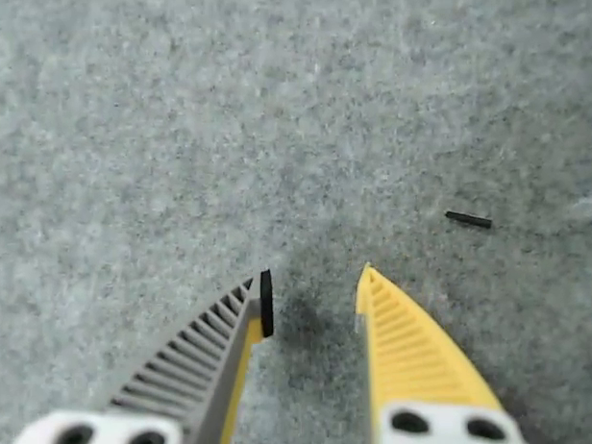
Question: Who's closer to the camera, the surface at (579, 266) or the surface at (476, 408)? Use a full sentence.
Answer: The nearer to the camera, of the surface at (579, 266) and the surface at (476, 408), is the surface at (476, 408).

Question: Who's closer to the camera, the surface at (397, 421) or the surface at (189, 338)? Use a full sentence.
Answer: The nearer to the camera, of the surface at (397, 421) and the surface at (189, 338), is the surface at (397, 421).

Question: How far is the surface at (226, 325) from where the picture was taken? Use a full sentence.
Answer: The distance from the camera to the surface at (226, 325) is 0.104m.

